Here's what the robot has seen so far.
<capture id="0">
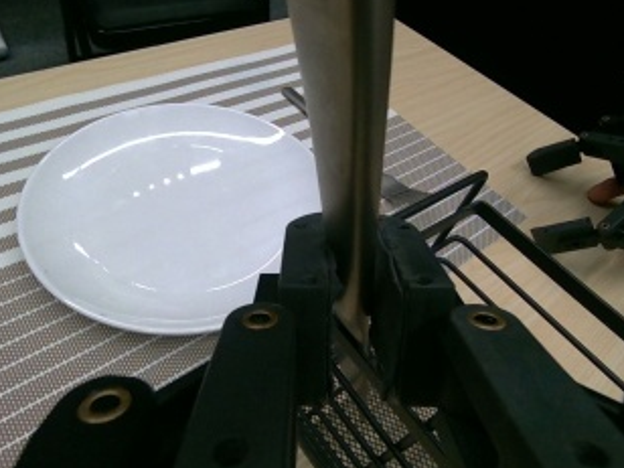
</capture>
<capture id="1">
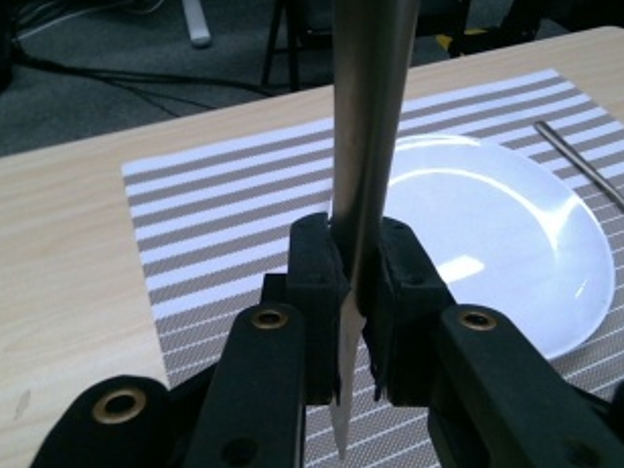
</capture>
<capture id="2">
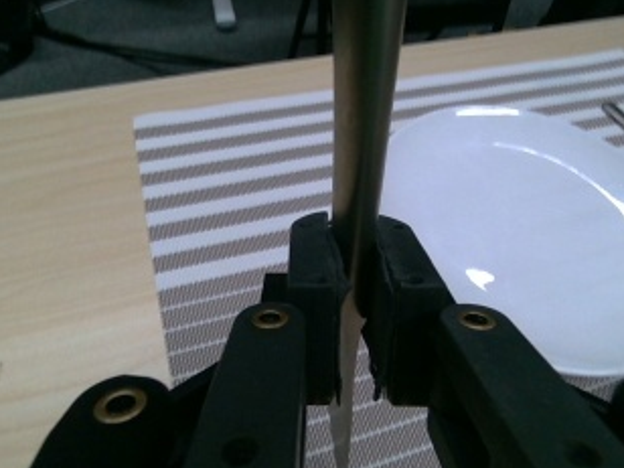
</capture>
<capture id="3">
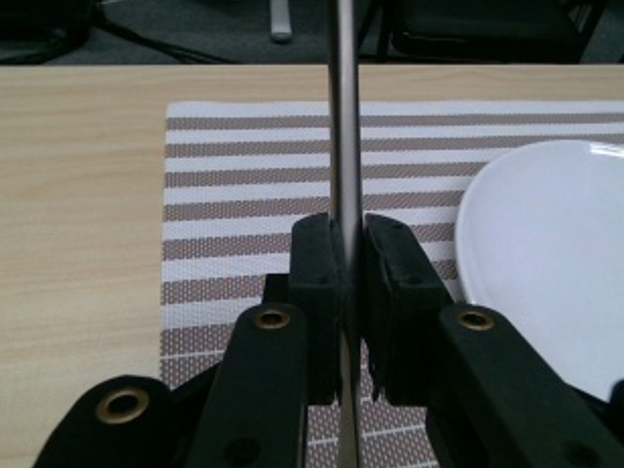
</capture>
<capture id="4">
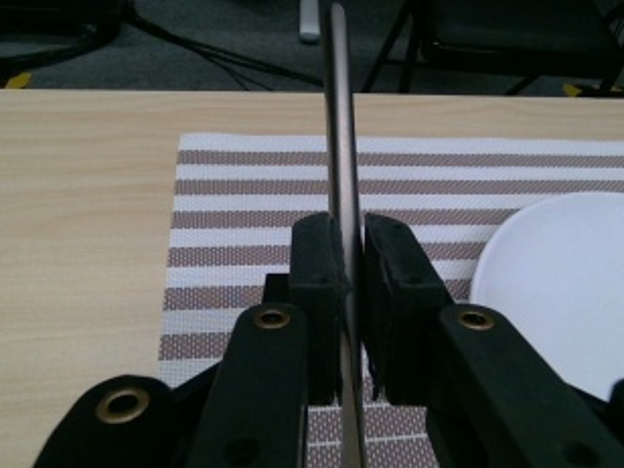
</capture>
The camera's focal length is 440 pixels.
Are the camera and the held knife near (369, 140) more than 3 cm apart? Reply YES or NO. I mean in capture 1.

YES

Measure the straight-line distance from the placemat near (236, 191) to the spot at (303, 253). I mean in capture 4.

16 cm

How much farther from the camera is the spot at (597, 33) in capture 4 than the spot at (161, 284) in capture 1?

54 cm

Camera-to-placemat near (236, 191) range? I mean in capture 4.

24 cm

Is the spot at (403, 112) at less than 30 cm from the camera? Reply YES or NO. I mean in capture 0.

NO

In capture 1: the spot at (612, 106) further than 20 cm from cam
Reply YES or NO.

YES

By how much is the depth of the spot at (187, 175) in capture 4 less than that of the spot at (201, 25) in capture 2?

134 cm

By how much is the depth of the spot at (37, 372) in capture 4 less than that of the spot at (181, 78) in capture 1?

132 cm

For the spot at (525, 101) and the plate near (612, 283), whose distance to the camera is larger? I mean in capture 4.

the spot at (525, 101)

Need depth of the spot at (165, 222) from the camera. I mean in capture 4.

22 cm

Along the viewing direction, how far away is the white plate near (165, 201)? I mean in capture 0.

30 cm

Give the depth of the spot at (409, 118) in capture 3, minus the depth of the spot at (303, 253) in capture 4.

20 cm

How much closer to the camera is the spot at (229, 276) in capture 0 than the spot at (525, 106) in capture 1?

16 cm

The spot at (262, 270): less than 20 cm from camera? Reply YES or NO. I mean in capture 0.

NO

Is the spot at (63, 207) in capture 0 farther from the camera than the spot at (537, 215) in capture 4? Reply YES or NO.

YES

